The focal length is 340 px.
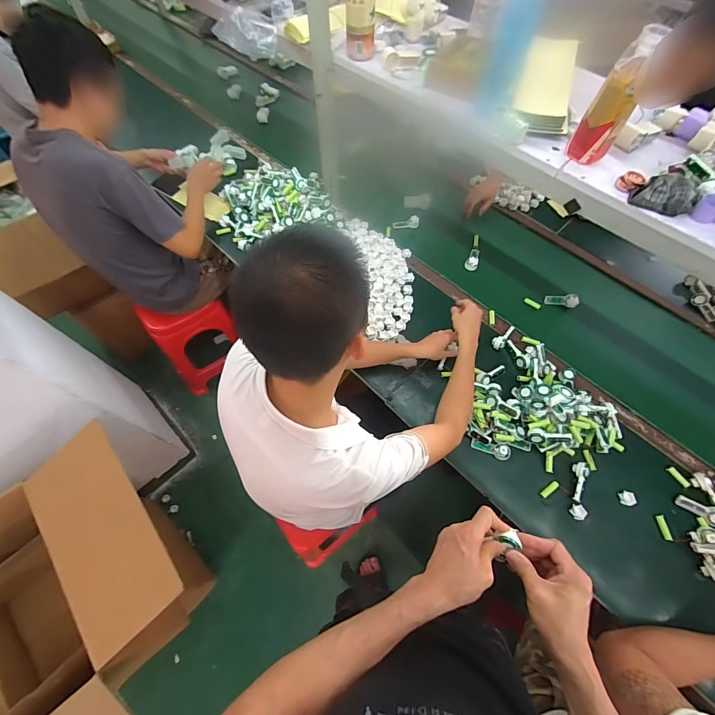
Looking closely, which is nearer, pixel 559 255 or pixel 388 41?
pixel 388 41

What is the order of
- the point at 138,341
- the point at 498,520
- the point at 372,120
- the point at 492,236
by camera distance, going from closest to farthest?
the point at 498,520
the point at 372,120
the point at 492,236
the point at 138,341

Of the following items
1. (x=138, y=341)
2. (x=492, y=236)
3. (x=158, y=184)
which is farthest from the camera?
(x=138, y=341)

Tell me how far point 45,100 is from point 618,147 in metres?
1.387

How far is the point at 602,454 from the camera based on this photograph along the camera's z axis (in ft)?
2.814

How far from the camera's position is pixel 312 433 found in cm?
55.4

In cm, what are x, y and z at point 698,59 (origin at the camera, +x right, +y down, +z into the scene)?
(99.5, -86.9, 99.4)

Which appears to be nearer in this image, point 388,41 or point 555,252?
point 388,41

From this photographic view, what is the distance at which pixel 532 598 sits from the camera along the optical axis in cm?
43.7

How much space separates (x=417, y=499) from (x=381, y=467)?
83.7 centimetres

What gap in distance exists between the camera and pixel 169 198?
133.1cm

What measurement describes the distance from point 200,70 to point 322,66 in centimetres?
141.1

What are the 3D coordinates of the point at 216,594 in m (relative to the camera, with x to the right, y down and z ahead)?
(-0.578, 0.971, 1.395)

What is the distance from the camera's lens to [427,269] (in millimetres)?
1150

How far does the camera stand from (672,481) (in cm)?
83.8

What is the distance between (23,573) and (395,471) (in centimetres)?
110.8

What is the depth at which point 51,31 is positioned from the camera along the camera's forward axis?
0.828 meters

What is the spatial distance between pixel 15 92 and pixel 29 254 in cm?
100.1

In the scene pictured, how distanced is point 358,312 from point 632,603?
2.868 ft

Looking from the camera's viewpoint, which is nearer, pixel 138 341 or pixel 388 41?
pixel 388 41

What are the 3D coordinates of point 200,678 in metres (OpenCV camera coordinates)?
(-0.577, 1.180, 1.254)

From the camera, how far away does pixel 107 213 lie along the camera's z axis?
0.997 metres

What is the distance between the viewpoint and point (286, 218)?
1.166 m
